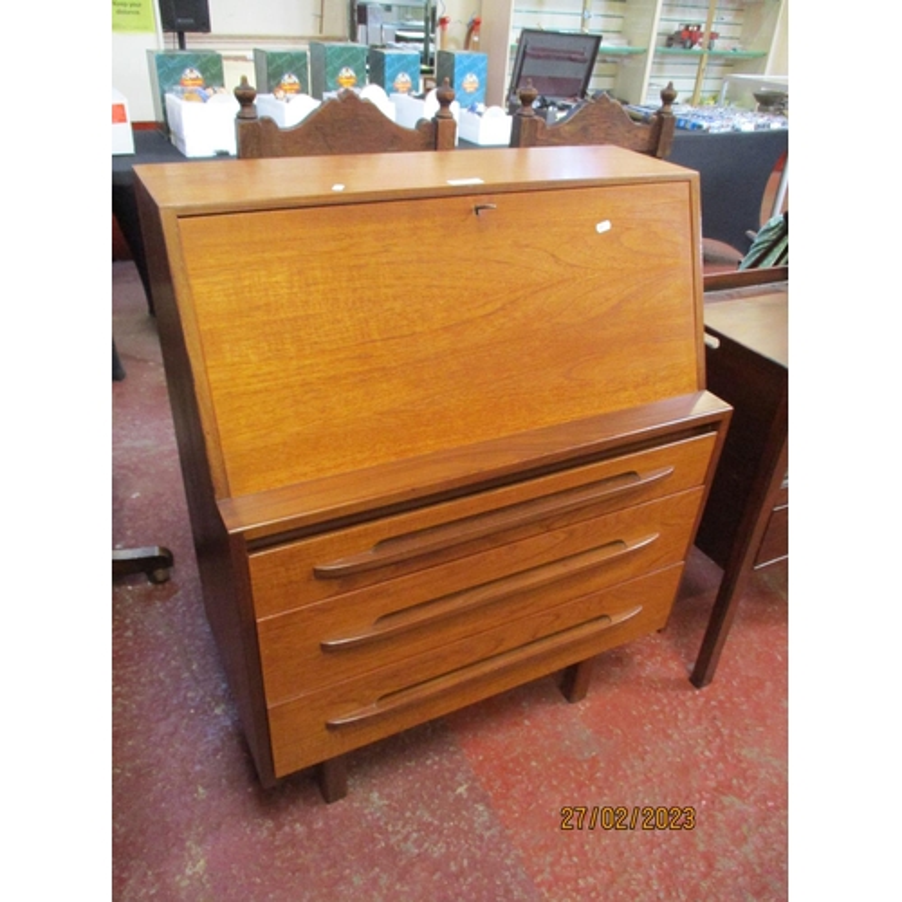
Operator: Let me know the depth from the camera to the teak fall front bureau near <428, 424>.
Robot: about 1499 millimeters
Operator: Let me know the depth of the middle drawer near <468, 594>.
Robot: about 1624 millimeters
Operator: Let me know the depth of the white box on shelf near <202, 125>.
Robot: about 2896 millimeters
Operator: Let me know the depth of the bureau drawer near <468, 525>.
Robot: about 1530 millimeters
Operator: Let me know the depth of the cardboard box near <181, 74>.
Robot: about 3022 millimeters
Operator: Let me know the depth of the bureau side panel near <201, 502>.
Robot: about 1654 millimeters
